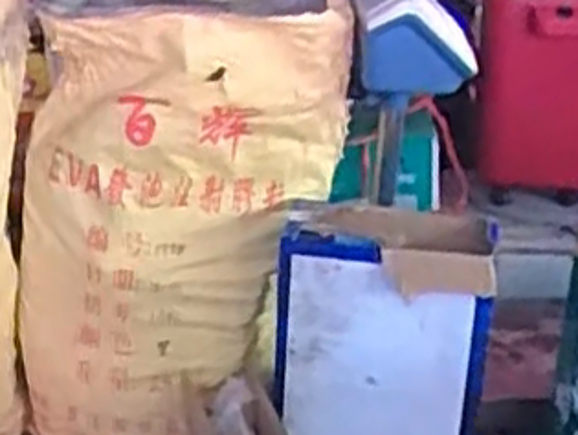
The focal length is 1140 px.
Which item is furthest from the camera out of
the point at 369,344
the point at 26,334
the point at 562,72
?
the point at 562,72

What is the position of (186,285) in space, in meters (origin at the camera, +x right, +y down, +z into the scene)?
(-0.141, 0.093, 1.552)

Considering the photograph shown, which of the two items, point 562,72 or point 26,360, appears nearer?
point 26,360

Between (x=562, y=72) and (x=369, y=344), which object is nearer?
(x=369, y=344)

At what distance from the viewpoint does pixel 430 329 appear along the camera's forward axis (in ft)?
4.811

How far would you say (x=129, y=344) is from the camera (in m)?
1.602

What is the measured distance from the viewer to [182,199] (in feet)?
4.943

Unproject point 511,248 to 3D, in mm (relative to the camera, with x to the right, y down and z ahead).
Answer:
(360, 51, 1909)

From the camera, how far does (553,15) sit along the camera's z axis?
1.827 metres

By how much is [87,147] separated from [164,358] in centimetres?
31.9

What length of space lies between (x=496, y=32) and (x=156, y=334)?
0.773 meters

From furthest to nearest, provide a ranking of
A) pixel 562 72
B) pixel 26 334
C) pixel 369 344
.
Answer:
pixel 562 72 → pixel 26 334 → pixel 369 344

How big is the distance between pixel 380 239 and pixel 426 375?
205mm

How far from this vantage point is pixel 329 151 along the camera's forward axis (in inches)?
60.90

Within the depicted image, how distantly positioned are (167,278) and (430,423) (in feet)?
1.303

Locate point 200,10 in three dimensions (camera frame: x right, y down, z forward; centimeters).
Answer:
(-11.4, -26.8, 146.1)

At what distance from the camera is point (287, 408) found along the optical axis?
1556 millimetres

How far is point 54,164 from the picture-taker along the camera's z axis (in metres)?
1.563

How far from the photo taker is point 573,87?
1930 mm

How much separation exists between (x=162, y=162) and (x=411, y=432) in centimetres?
48.8

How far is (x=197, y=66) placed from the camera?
1.433 metres

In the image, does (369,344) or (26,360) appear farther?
(26,360)

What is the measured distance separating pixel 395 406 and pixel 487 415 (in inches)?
7.17
